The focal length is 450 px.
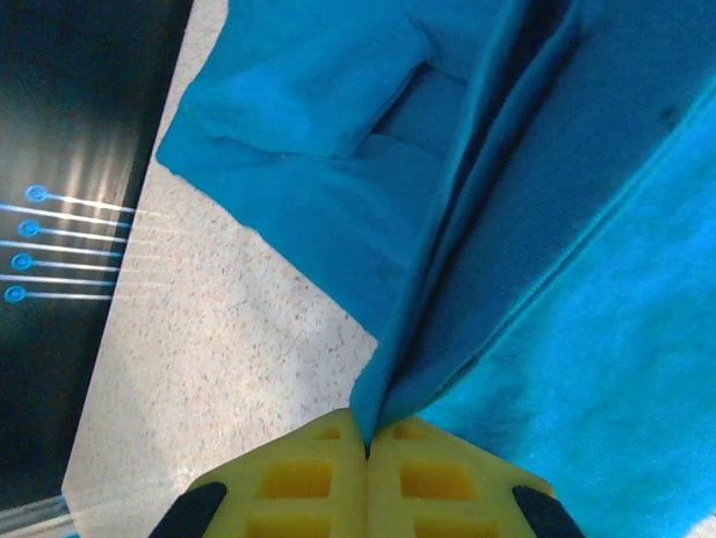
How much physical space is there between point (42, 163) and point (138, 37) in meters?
0.155

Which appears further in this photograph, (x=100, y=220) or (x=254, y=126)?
(x=100, y=220)

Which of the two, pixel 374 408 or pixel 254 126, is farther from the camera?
pixel 254 126

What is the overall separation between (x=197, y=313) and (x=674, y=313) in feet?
1.146

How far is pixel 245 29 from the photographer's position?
1.158 feet

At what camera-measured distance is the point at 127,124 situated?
1.543 feet

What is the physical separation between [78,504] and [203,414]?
0.303 metres

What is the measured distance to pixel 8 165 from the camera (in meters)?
0.419

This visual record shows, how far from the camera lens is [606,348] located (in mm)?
155

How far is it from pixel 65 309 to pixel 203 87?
0.320 metres

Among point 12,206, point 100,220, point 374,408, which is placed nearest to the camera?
point 374,408

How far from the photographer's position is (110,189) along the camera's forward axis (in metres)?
0.486

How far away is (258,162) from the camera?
339mm

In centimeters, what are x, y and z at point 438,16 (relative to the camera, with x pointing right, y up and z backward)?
(4.4, 13.8, -24.6)

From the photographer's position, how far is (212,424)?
1.213 ft

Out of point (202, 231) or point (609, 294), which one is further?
point (202, 231)

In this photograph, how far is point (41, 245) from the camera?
18.21 inches

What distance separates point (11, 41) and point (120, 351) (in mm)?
306

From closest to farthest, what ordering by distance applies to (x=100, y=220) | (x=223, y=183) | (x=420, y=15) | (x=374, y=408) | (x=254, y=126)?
1. (x=374, y=408)
2. (x=420, y=15)
3. (x=254, y=126)
4. (x=223, y=183)
5. (x=100, y=220)

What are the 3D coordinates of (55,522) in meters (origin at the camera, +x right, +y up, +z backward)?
(-0.393, -0.328, -0.581)

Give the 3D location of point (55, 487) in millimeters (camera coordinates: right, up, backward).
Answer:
(-399, -288, -590)

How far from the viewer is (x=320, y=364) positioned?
11.68 inches

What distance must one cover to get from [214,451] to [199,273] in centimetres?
15.0
